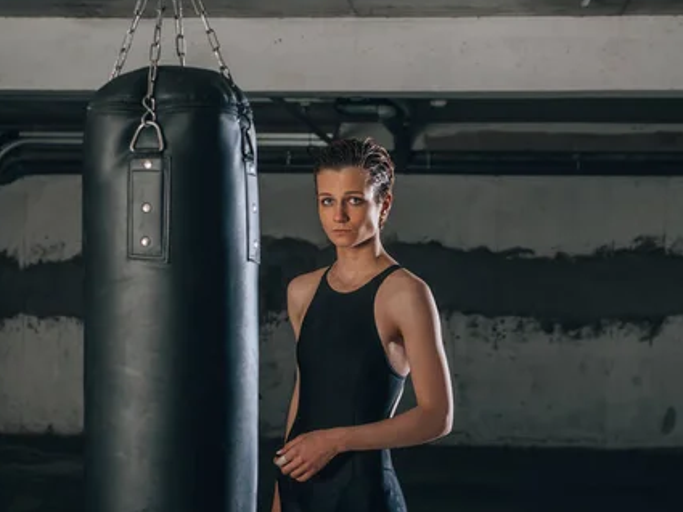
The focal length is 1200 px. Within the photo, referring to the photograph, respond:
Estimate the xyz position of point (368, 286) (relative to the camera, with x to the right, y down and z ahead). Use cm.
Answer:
(7, 7, 292)

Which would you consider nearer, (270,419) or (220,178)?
(220,178)

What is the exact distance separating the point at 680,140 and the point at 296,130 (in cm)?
309

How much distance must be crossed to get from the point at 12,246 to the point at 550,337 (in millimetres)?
4551

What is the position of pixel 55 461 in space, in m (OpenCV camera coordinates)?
(-2.09, 1.50, 8.64)

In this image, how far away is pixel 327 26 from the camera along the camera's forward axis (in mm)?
6215

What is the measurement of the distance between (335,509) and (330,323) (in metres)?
0.45

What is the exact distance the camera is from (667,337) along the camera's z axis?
9.60 meters

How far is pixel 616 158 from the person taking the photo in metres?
9.21

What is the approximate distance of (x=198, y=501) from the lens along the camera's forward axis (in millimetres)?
2895

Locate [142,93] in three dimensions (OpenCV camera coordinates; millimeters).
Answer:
(-494, -402, 2955)

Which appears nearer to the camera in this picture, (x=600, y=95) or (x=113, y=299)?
(x=113, y=299)

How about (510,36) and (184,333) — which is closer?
(184,333)

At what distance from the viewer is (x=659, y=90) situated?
611cm

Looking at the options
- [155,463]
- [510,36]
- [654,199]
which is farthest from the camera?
[654,199]

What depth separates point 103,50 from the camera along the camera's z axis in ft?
20.7

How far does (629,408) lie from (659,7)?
4.43m

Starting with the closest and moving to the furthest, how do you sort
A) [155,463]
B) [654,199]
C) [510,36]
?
1. [155,463]
2. [510,36]
3. [654,199]

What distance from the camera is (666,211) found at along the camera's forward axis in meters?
9.63

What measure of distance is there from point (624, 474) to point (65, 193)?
505 cm

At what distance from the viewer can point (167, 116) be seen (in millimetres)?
2933

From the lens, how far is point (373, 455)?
9.52ft

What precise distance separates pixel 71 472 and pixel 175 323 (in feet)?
18.5
